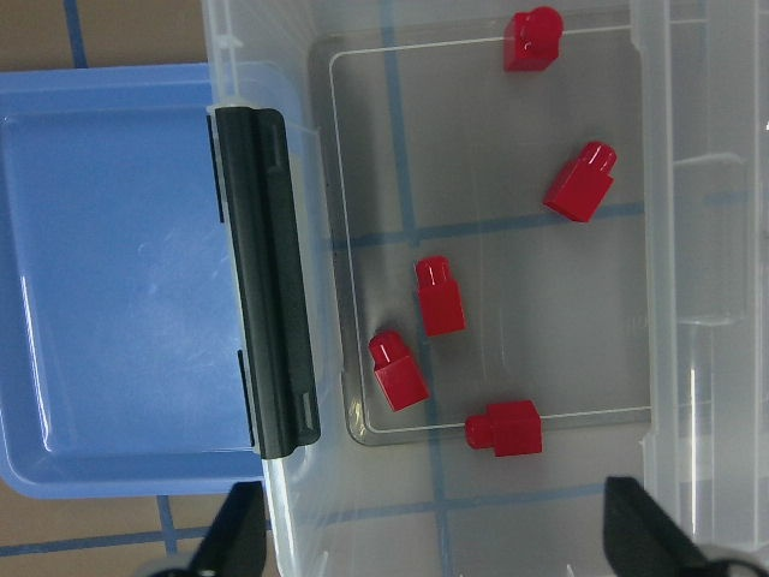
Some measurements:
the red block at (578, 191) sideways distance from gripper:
Right 0.123 m
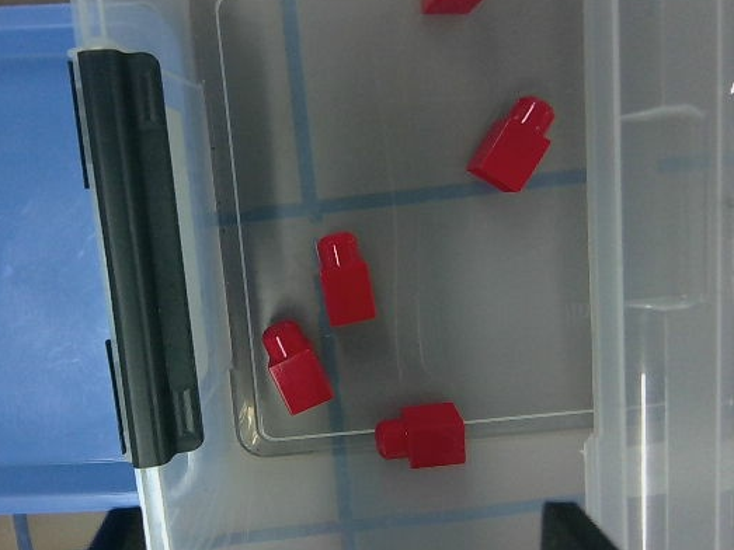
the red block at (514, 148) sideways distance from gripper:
Right 0.124 m
